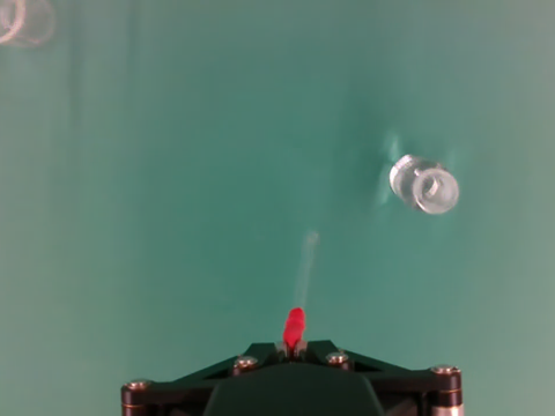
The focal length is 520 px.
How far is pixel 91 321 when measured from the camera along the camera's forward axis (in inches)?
21.97

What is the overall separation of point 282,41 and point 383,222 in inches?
7.95

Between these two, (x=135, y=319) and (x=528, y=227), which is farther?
(x=135, y=319)

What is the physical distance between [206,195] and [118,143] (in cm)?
10.1

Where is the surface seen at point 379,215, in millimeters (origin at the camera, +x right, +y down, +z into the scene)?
(103, 8, 519)

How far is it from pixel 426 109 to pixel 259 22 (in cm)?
18.0

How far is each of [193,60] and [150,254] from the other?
19.9cm

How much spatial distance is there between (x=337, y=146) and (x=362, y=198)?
58 mm

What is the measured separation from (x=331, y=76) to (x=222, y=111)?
11.1 cm

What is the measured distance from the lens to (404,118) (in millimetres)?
504

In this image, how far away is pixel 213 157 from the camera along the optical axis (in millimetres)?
523

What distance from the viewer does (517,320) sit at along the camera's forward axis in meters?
0.522

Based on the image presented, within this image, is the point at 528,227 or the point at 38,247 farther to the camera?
the point at 38,247

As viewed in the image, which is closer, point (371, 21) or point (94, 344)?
point (371, 21)

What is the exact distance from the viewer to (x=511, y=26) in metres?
0.484

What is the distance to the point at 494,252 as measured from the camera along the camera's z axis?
0.515 metres

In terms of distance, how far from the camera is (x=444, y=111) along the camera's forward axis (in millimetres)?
500

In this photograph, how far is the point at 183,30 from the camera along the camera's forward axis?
1.667 feet

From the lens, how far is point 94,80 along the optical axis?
52.2cm

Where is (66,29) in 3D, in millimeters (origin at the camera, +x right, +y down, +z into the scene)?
(-203, -172, 516)

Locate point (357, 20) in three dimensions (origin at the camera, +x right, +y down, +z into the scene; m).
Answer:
(0.076, -0.177, 0.494)
